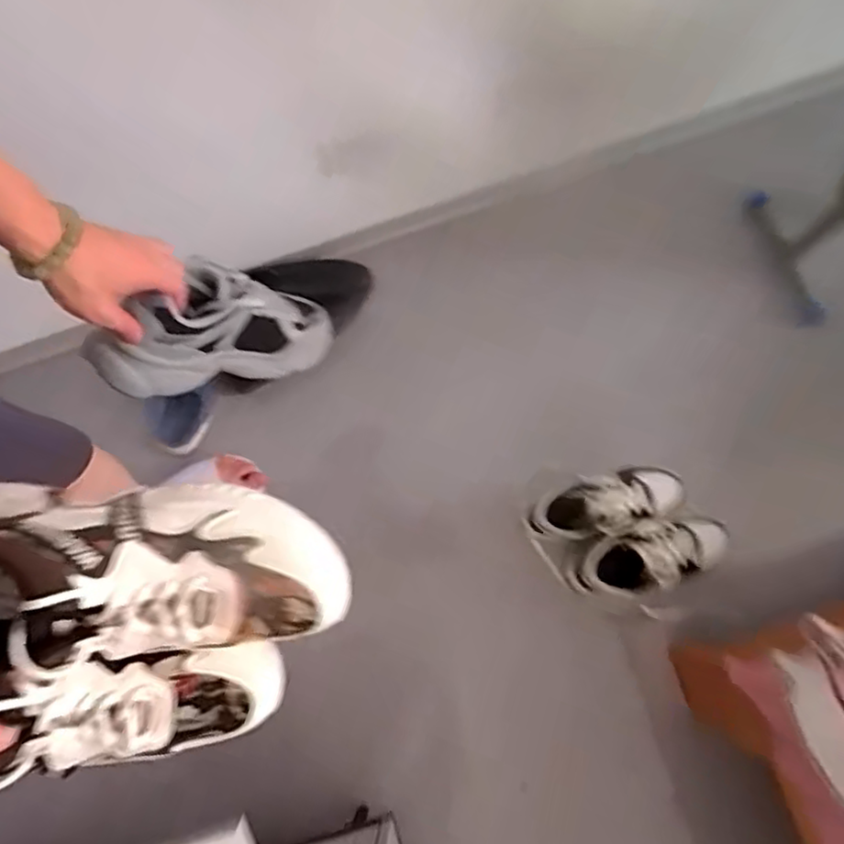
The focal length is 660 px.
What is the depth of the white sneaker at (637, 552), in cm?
107.6
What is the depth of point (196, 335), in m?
0.663
